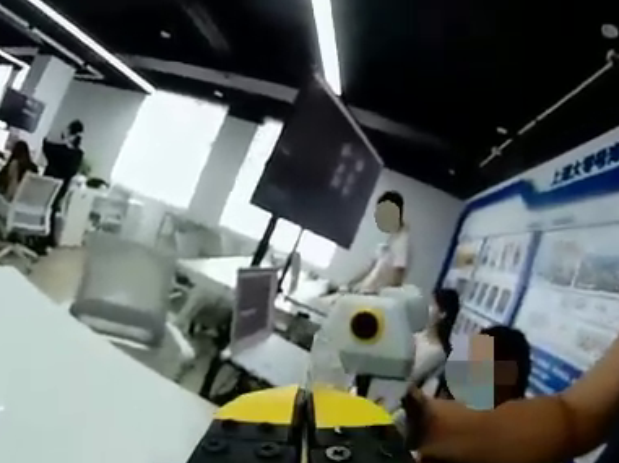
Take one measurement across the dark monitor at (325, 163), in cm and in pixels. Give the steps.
True span ≈ 34.9 cm
Edge pixels: (298, 227), (348, 112)
Span in pixels = √((348 - 298)² + (227 - 112)²) = 125 px
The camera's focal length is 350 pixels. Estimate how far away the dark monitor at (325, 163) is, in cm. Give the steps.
Distance from the camera = focal length · true span / span in pixels = 350 · 34.9 / 125 = 97.7 cm
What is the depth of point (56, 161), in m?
2.598
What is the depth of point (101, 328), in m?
1.317
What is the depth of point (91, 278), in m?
1.314
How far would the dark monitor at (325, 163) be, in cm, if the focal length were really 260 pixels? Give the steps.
Distance from the camera = focal length · true span / span in pixels = 260 · 34.9 / 125 = 72.6 cm
